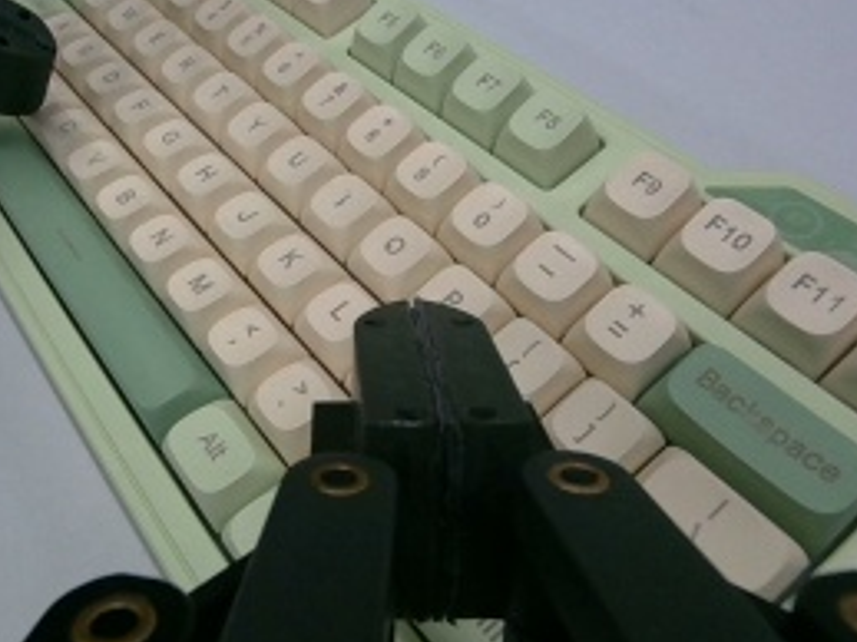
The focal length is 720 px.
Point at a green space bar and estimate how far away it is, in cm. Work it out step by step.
Pixel: (157, 372)
Opposite edges: (47, 276), (107, 235)
Size in the image = sqrt((107 - 47)^2 + (276 - 235)^2) = 73 px
Actual size ≈ 1.7 cm
Depth = focal length * actual size / size in the image = 720 * 1.7 / 73 = 16.8 cm
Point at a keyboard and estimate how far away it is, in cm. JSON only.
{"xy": [296, 157], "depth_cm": 17.9}
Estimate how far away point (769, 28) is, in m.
0.23
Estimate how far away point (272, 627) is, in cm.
5.2
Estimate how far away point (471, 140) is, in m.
0.18
